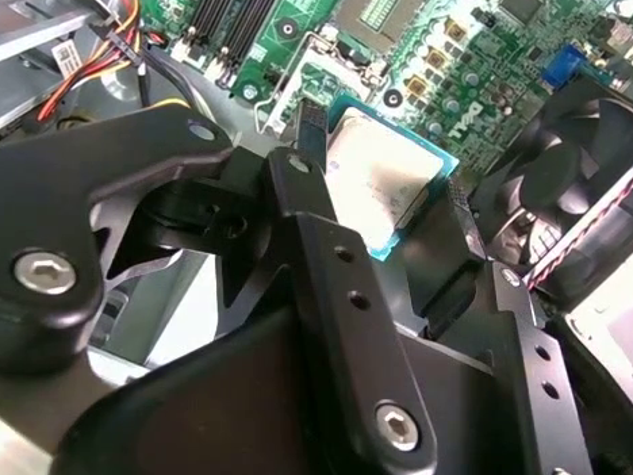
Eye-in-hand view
How far is the spot at pixel 88,409 from where the picture was taken? Approximately 6.3 cm.
What's the z-distance of the spot at pixel 355,357 from the camera? Approximately 7.2 cm.
What's the straight distance from the spot at pixel 355,357 over to the spot at pixel 106,153? Approximately 5.4 cm.
delta depth the spot at pixel 340,61 vs the spot at pixel 341,106? Approximately 17.6 cm.
Camera-to-spot at pixel 287,42 range? Approximately 31.9 cm.
